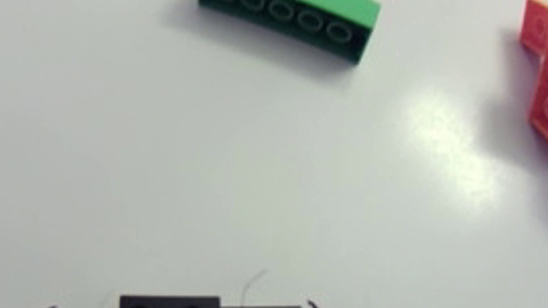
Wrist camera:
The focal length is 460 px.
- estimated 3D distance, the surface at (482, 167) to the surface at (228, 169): 5 inches
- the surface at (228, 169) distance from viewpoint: 8 inches
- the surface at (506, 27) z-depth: 11 inches
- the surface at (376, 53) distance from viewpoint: 10 inches
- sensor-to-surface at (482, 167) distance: 9 inches
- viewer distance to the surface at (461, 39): 10 inches
